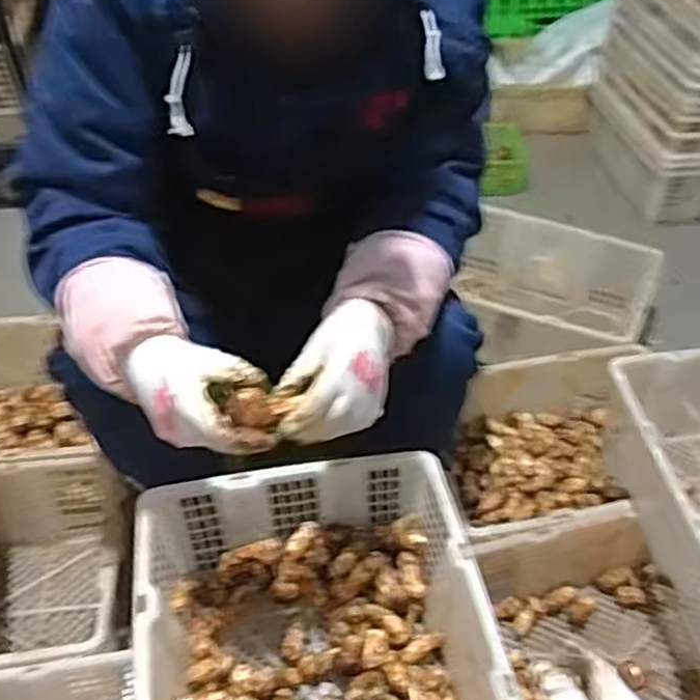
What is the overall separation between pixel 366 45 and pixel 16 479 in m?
0.86

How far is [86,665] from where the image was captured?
0.98m

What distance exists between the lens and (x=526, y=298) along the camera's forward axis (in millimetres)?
1826

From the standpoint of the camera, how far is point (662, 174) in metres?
2.06

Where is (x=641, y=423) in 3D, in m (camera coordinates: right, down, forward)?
(0.407, 0.107, 1.008)

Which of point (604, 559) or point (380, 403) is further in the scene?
point (604, 559)

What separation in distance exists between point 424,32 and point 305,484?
503mm

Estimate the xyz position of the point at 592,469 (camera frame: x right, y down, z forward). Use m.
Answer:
(0.469, 0.235, 1.385)

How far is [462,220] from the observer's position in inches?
36.62

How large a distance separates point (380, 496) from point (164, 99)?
493 millimetres

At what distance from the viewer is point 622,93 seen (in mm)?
2192

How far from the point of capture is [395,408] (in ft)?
3.06

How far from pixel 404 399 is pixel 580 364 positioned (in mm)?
701

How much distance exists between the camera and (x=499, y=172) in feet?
8.37

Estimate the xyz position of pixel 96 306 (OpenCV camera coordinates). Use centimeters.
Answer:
(-25.8, -3.4, 81.2)

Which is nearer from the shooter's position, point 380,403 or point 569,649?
point 569,649

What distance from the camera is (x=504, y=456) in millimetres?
1320

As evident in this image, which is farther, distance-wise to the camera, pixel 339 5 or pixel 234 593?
pixel 234 593

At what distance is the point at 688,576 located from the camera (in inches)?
37.96

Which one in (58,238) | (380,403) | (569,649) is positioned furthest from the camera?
(58,238)

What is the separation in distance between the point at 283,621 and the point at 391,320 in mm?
403

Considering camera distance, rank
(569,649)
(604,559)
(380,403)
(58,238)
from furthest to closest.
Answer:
(604,559) → (58,238) → (380,403) → (569,649)

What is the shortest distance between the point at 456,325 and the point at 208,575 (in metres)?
0.44
